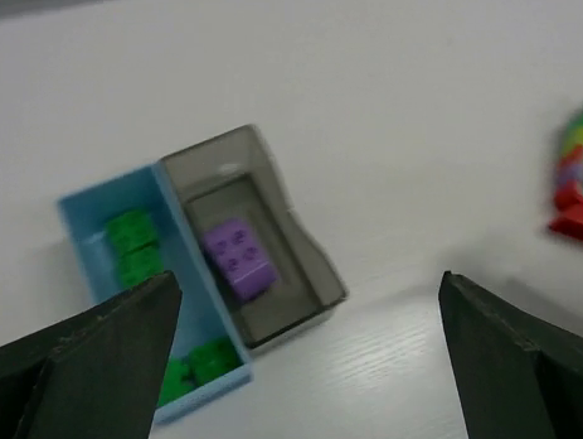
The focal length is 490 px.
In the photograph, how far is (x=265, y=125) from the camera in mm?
472

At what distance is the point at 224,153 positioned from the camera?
41.0 centimetres

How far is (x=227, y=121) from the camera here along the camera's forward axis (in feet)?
1.550

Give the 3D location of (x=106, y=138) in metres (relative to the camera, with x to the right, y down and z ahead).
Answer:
(-0.166, -0.073, 0.460)

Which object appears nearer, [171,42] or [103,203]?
[103,203]

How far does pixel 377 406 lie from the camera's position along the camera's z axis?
1.221 ft

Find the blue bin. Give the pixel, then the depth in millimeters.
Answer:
(87, 226), 399 millimeters

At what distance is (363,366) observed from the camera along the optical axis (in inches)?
15.14

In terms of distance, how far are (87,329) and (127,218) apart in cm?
31.2

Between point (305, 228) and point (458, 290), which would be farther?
point (305, 228)

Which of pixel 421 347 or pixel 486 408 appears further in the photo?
pixel 421 347

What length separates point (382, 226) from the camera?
434mm

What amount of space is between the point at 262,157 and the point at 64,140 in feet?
0.603

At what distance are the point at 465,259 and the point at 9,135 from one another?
419 millimetres

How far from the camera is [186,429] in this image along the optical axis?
36.3 centimetres

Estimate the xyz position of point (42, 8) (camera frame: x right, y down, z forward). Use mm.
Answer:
(-252, -214, 520)

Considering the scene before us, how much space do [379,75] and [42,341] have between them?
46.2cm

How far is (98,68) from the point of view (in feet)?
1.610
